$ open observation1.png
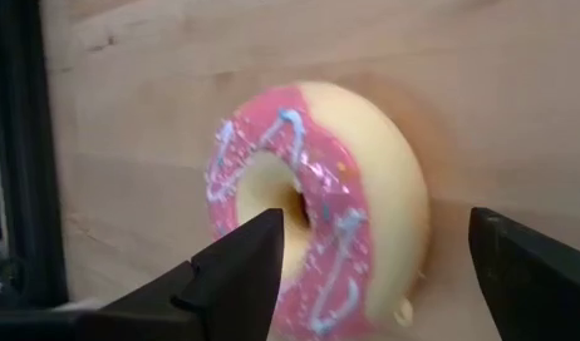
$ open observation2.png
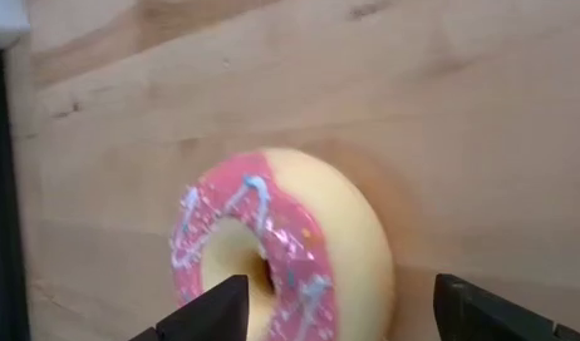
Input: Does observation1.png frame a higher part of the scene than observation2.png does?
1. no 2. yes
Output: 1
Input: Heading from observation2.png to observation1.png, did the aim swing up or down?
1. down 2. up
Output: 1
